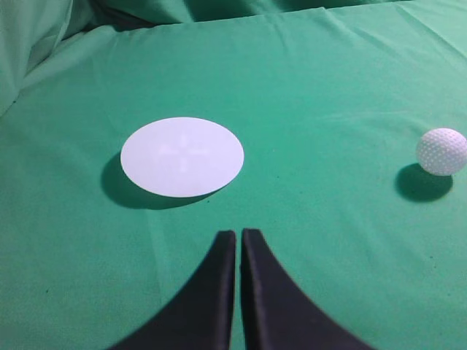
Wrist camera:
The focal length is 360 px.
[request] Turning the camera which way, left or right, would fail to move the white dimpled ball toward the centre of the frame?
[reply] Left.
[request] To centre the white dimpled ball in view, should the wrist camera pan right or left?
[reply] Right.
